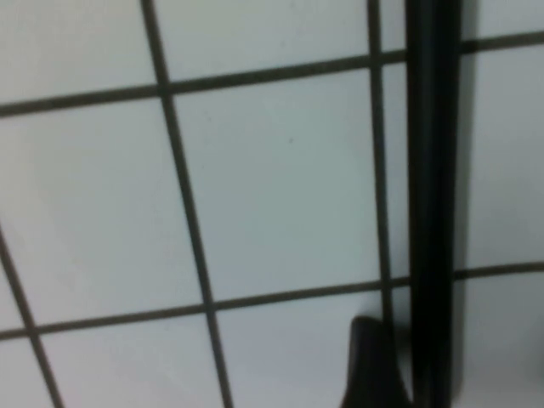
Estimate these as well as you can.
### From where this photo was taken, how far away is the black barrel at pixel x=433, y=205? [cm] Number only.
10

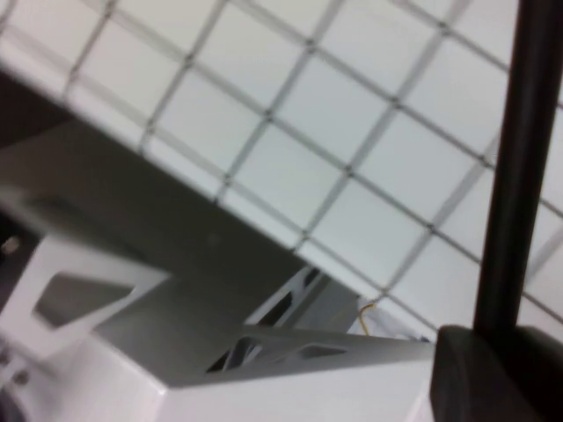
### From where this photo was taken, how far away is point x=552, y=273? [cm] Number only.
25

